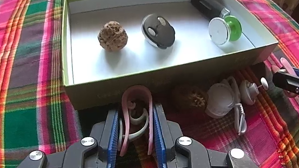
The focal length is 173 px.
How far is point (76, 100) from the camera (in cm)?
12.0
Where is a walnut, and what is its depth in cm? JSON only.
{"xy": [112, 36], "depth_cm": 15.8}
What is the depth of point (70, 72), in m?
0.15
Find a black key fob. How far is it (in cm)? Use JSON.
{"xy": [158, 30], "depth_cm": 17.3}
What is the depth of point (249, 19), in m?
0.20
